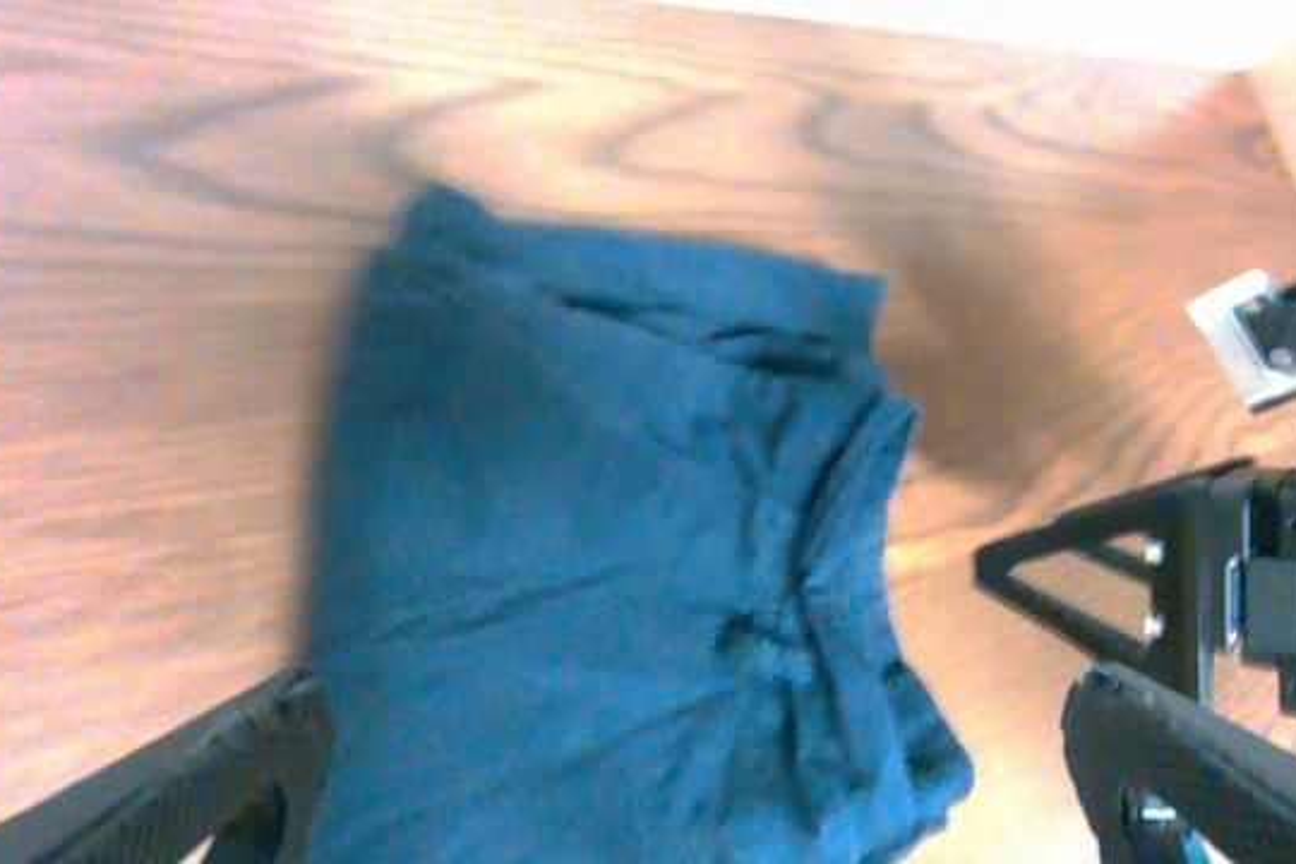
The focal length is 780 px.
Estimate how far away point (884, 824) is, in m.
0.322
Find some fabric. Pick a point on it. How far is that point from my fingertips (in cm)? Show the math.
Where the fingertips would meet: pixel (694, 709), depth ≈ 9.5 cm
Fabric: pixel (603, 649), depth ≈ 30.9 cm
Ahead = object depth − fingertip depth = 30.9 − 9.5 = 21.4 cm
Right of the fingertips ≈ -3.8 cm
Down from the fingertips ≈ 5.2 cm
Total distance = √(ahead² + right² + down²) = √(21.4² + (-3.8)² + 5.2²) = 22.3 cm
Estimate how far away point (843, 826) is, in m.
0.313
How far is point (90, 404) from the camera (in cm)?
27.0
